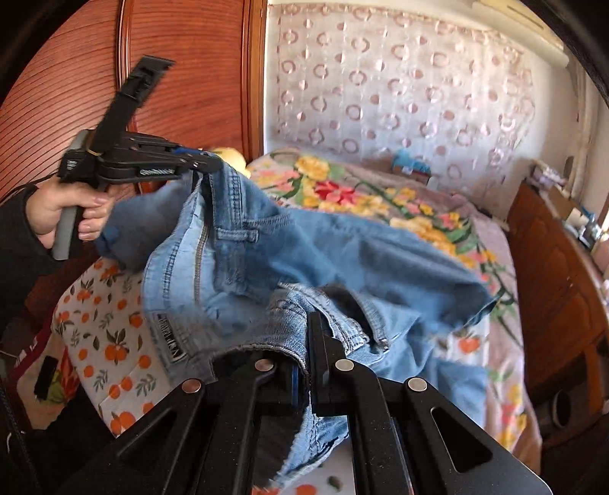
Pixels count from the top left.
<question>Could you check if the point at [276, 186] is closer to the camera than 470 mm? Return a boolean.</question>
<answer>False</answer>
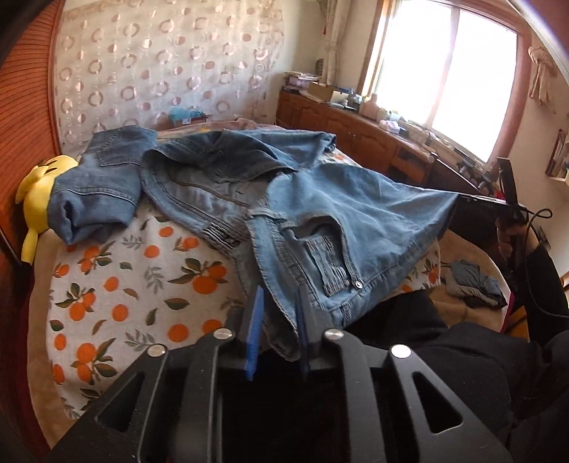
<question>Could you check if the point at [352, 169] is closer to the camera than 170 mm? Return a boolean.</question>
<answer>False</answer>
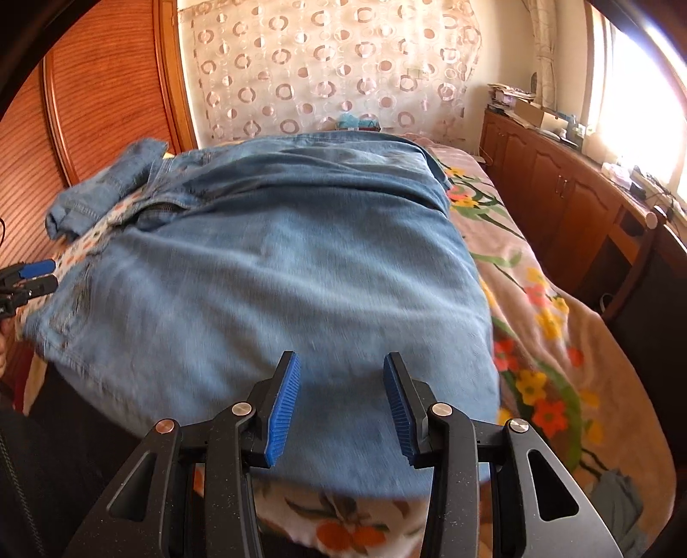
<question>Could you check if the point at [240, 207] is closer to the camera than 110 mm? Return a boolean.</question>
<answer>False</answer>
